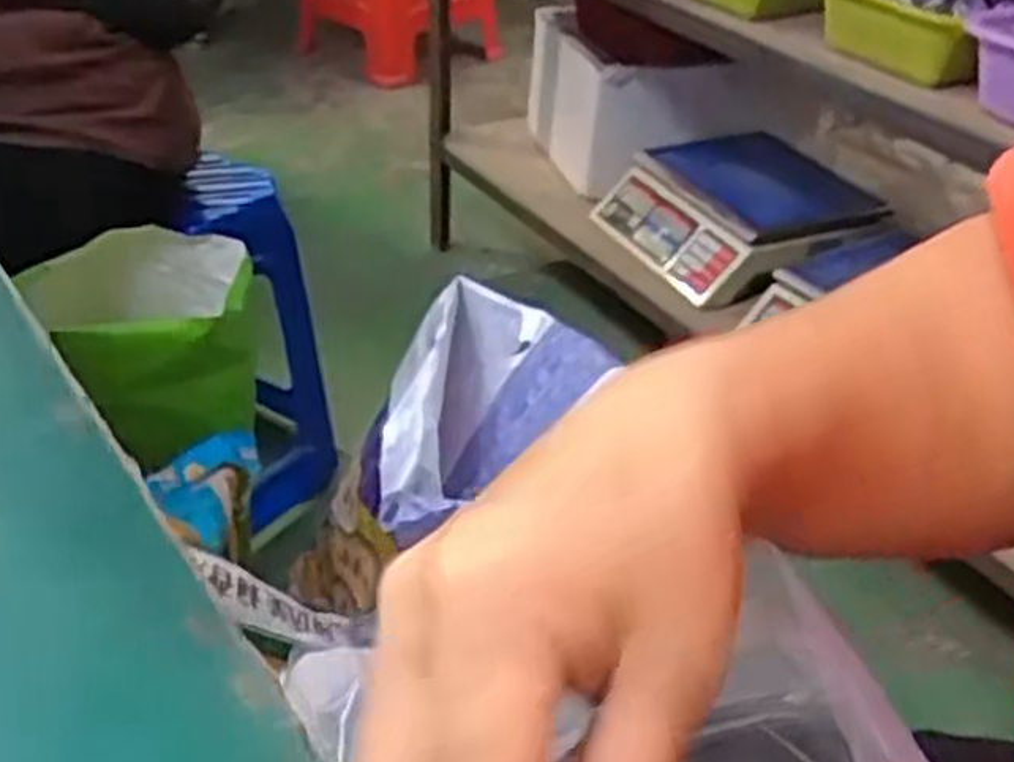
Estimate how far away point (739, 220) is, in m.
1.482
